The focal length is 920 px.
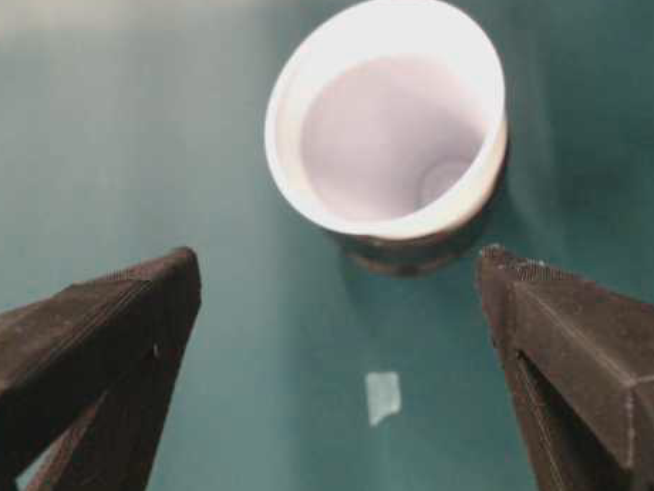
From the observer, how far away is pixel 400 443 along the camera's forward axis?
13.66 inches

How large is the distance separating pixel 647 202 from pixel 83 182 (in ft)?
0.750

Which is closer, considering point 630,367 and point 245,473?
point 630,367

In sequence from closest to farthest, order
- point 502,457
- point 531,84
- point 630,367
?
point 630,367 → point 502,457 → point 531,84

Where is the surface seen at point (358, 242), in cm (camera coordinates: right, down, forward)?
(1.1, -0.1, 30.7)

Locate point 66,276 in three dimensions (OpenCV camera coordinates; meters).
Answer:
(-0.105, 0.013, 0.376)

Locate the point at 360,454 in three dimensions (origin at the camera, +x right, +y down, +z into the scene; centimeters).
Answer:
(1.3, 7.9, 34.7)

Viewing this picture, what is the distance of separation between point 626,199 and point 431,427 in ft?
0.387

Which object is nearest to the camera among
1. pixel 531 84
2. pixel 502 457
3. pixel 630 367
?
pixel 630 367

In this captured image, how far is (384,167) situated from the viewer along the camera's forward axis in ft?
1.135

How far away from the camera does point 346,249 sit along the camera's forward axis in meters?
0.365

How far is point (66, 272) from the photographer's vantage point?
37.7cm

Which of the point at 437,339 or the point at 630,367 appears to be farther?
the point at 437,339

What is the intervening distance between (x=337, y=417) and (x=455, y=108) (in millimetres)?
124

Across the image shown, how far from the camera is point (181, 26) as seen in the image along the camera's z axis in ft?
1.309

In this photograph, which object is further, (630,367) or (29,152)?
(29,152)

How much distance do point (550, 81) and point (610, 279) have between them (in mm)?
85

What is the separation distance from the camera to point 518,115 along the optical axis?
374mm

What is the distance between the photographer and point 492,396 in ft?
1.140

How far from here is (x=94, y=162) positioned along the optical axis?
387 millimetres

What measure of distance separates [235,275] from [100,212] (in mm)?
63

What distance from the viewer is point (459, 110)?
324mm

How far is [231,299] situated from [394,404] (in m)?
0.077
